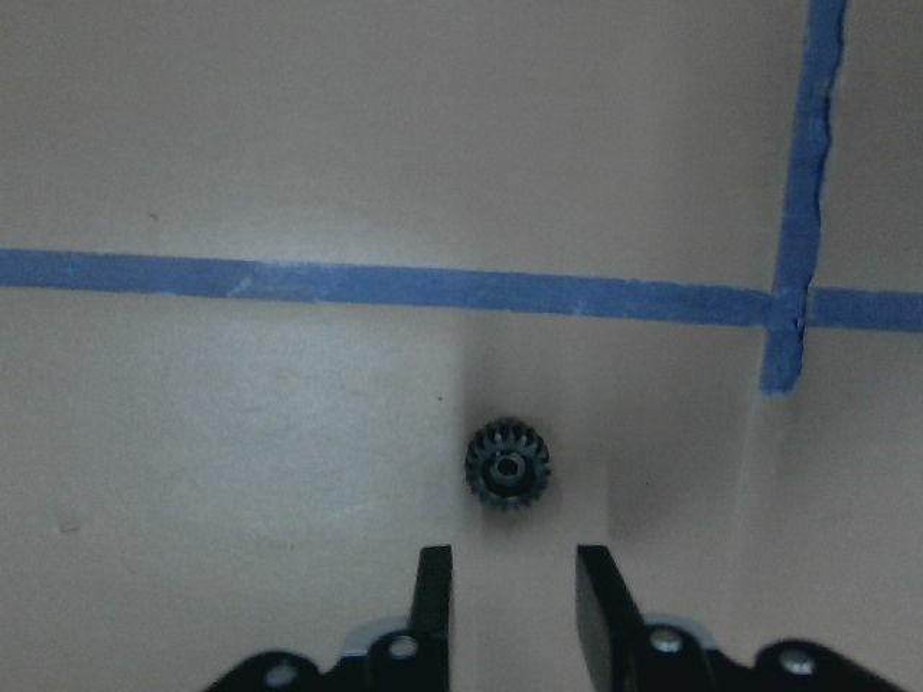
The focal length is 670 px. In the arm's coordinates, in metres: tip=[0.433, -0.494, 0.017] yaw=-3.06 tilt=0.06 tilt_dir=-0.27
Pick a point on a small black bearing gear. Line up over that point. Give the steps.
Small black bearing gear: pixel (505, 462)
Going straight down, the gripper lands at: (512, 547)
Offset right in the picture ≈ -0.002 m
Offset up in the picture ≈ 0.026 m
Picture right, in the arm's axes = (cos(yaw), sin(yaw)) = (cos(-3.06), sin(-3.06)) = (-0.997, -0.082)
Picture up, in the arm's axes = (-sin(yaw), cos(yaw)) = (0.082, -0.997)
Move = offset right × picture right + offset up × picture up = -0.002 × (-0.997, -0.082) + 0.026 × (0.082, -0.997) = (0.004, -0.026) m
New position = tip + move = (0.433, -0.494) + (0.004, -0.026) = (0.437, -0.520) m
Distance to move = √(0.004² + (-0.026)²) = 0.026 m
Lined up before the move (within 0.02 m)? 0.026 ≥ 0.02, so no
